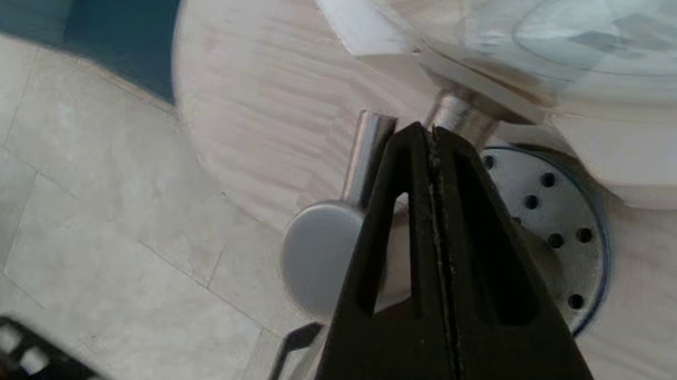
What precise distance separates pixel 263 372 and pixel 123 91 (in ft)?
2.76

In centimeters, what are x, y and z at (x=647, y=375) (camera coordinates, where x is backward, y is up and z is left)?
(-31.9, -10.3, -17.2)

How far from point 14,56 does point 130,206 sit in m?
0.72

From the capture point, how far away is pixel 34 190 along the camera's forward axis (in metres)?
1.82

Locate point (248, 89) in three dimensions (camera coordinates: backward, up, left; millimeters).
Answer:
(-469, 80, 70)

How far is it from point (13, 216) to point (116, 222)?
1.548ft

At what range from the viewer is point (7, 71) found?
75.42 inches

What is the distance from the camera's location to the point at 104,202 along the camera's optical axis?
65.03 inches

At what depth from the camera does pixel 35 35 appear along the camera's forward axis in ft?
3.56

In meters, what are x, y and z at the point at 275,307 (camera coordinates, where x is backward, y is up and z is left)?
(-1.343, -0.263, 0.137)

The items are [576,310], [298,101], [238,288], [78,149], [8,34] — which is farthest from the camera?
[78,149]

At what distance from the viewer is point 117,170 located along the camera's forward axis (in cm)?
163.1

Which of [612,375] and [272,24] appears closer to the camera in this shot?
[612,375]

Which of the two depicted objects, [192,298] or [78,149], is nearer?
[192,298]

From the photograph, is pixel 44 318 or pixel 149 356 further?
pixel 44 318

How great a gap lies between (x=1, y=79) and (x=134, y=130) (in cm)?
65.7

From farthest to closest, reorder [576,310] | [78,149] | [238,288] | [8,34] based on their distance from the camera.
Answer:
1. [78,149]
2. [238,288]
3. [8,34]
4. [576,310]

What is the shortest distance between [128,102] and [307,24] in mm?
1296

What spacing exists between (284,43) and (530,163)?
0.23 meters

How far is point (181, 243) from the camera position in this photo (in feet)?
4.91

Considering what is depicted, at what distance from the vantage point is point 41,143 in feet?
5.93

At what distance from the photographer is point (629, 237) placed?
1.067ft

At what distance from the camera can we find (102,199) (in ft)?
5.44
